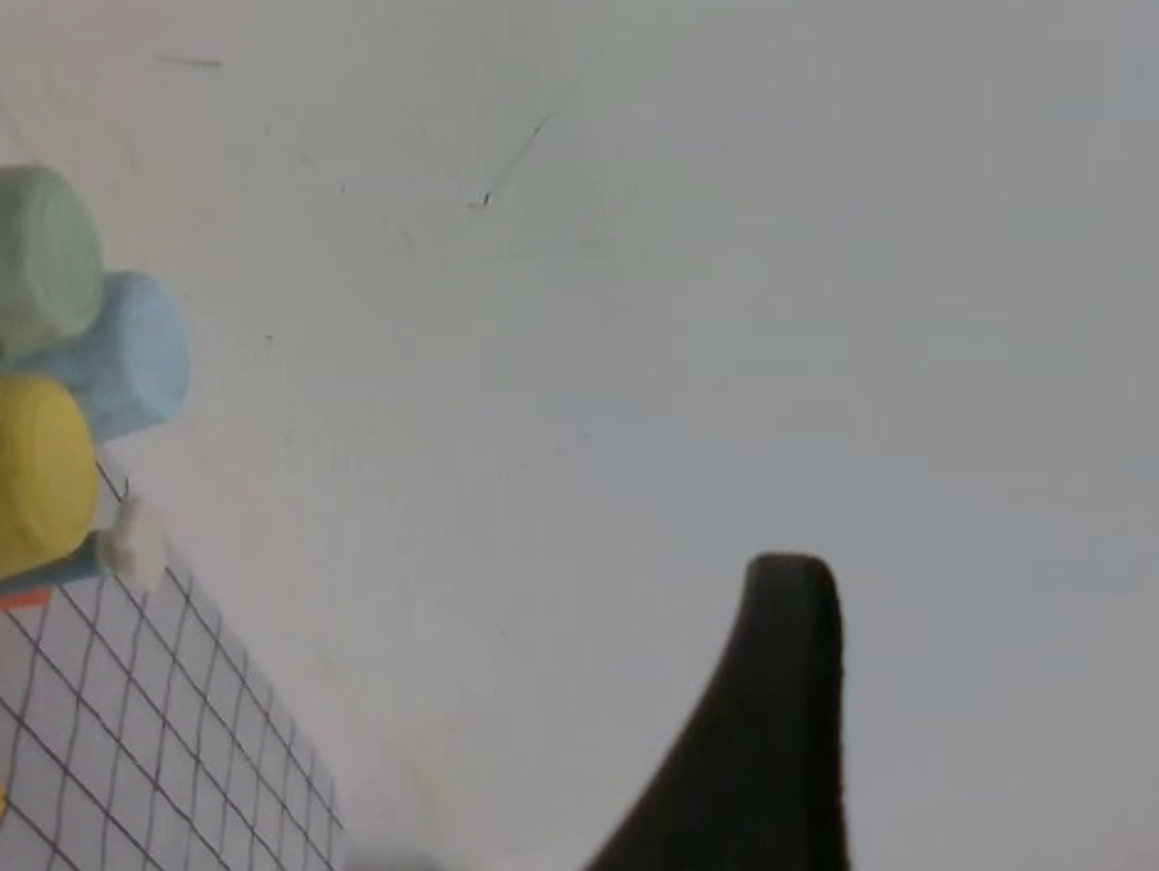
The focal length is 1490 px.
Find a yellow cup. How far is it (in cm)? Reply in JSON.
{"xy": [23, 477], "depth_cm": 34.4}
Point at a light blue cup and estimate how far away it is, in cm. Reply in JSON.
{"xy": [126, 366], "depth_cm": 42.3}
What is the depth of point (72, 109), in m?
0.556
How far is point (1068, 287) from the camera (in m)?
0.629
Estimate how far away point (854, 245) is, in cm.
61.0
